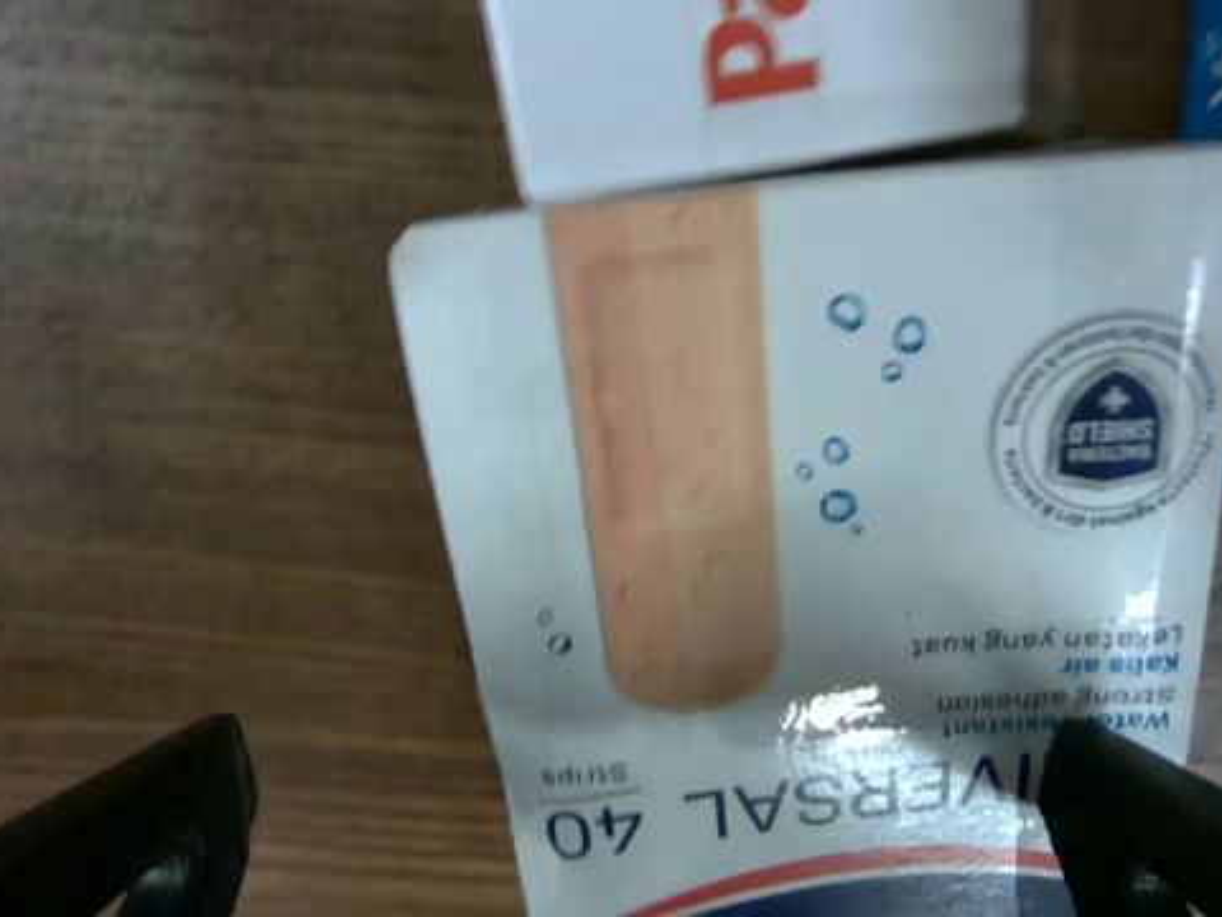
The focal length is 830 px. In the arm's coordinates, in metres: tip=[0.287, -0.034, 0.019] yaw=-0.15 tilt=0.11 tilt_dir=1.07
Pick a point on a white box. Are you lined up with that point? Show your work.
White box: pixel (663, 90)
Spot straight below the gripper: (667, 758)
Offset right in the image: about -0.001 m
Offset up in the image: about 0.072 m
Image right, in the arm's axes = (cos(yaw), sin(yaw)) = (cos(-0.15), sin(-0.15)) = (0.989, -0.149)
Image up, in the arm's axes = (-sin(yaw), cos(yaw)) = (0.149, 0.989)
Move = offset right * image right + offset up * image up = -0.001 * (0.989, -0.149) + 0.072 * (0.149, 0.989) = (0.010, 0.071) m
New position = tip + move = (0.287, -0.034) + (0.010, 0.071) = (0.297, 0.037) m
Distance to move = sqrt(0.010^2 + 0.071^2) = 0.072 m
Lined up (within 0.02 m)? 0.072 >= 0.02, so no
